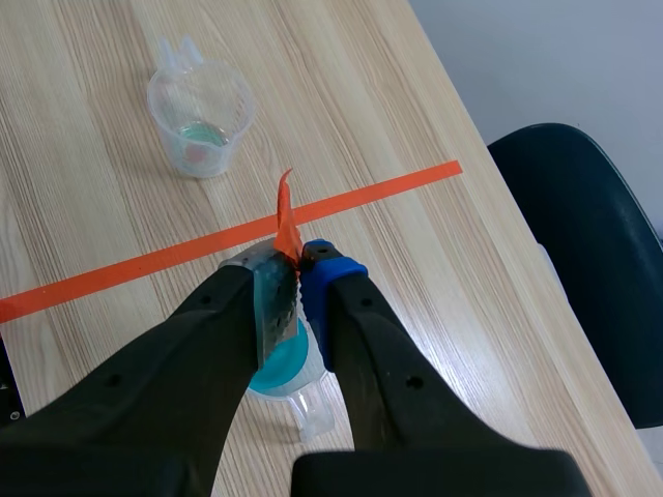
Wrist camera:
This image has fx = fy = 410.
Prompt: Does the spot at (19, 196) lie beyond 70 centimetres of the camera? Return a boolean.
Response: False

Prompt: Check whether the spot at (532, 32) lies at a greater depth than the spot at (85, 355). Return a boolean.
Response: True

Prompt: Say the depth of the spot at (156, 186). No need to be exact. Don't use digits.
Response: Forty-one centimetres.

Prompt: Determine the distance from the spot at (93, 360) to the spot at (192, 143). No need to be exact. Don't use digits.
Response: Twenty-one centimetres.

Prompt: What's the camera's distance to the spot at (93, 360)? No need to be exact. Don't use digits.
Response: Thirty-five centimetres.

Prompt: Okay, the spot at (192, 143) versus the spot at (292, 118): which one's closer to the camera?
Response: The spot at (192, 143).

